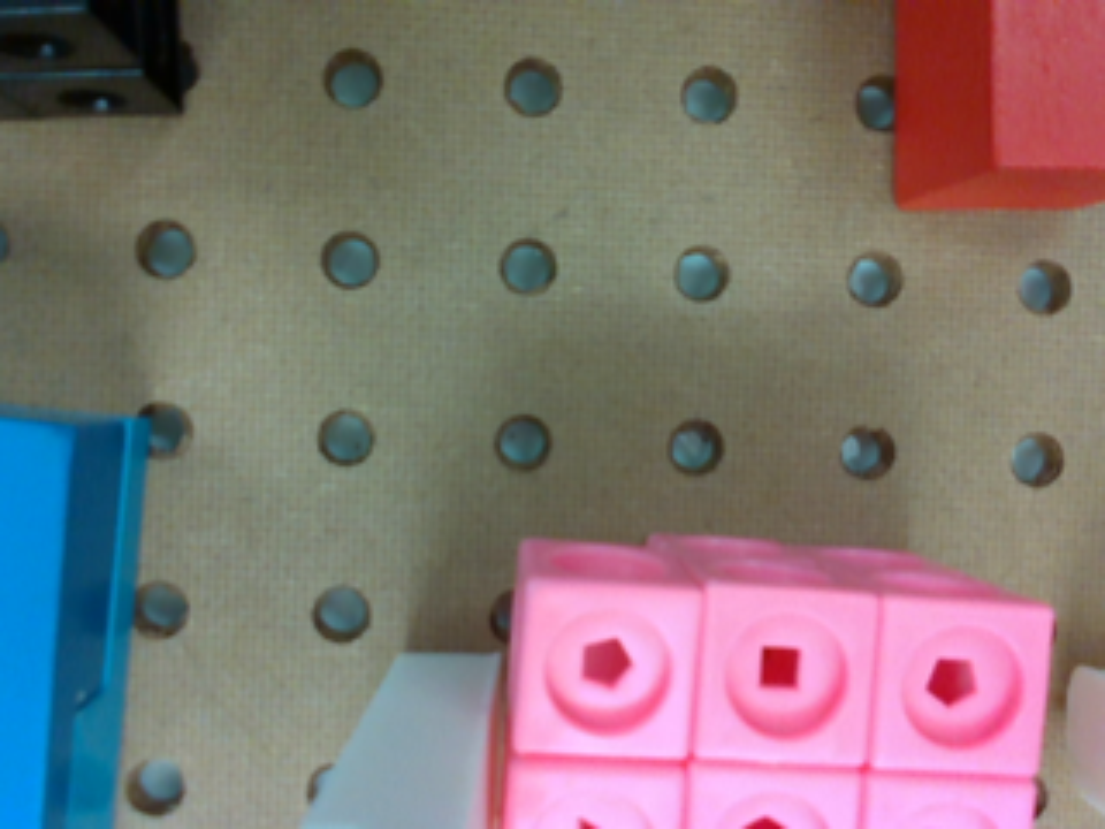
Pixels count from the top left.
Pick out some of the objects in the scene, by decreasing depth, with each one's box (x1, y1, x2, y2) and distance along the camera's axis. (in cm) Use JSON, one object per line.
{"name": "red block", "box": [894, 0, 1105, 211], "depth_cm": 12.7}
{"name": "blue plastic box", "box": [0, 408, 148, 829], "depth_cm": 12.2}

